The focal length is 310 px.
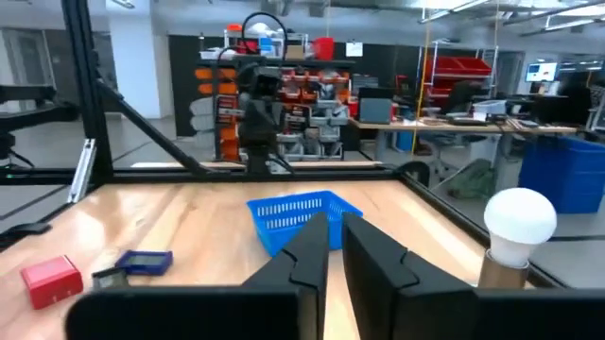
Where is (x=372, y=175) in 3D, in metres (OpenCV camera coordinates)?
(0.175, 0.009, 0.784)

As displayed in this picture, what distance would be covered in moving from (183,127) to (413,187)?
337.5 cm

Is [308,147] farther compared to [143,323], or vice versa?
[308,147]

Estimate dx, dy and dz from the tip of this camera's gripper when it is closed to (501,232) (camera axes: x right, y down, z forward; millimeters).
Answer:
(178, 40, 183)

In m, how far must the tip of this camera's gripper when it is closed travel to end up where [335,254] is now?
0.359

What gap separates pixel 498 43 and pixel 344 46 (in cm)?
219.9

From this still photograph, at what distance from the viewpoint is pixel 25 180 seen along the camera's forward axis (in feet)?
2.251

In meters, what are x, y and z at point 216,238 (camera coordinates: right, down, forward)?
(-0.138, 0.105, 0.484)

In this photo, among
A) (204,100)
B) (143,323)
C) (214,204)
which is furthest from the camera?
(204,100)

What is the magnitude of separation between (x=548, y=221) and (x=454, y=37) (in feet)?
15.411

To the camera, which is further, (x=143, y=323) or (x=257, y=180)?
(x=257, y=180)

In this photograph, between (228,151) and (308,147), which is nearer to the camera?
(308,147)

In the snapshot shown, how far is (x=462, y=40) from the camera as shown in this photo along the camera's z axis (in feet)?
13.726

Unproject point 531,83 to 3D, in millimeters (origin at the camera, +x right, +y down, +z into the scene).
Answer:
(2802, -1089, 3751)

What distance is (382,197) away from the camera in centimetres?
67.1

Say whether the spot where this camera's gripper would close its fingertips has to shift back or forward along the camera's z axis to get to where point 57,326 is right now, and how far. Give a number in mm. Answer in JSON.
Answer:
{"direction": "forward", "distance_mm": 200}

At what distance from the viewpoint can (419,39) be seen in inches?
163.25

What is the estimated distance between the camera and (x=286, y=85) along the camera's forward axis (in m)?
2.120

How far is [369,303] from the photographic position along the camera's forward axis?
0.244 ft

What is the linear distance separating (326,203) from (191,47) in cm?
351.4

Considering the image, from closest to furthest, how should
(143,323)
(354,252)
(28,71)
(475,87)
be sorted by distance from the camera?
(143,323), (354,252), (475,87), (28,71)

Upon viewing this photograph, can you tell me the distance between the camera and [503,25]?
4085 millimetres

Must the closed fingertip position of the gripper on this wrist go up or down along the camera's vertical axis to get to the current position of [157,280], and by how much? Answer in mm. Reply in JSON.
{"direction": "down", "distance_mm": 118}

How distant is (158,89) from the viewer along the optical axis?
4389 millimetres

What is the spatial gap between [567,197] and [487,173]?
0.621 m

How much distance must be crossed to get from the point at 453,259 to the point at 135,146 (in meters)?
3.803

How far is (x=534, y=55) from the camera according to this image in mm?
4126
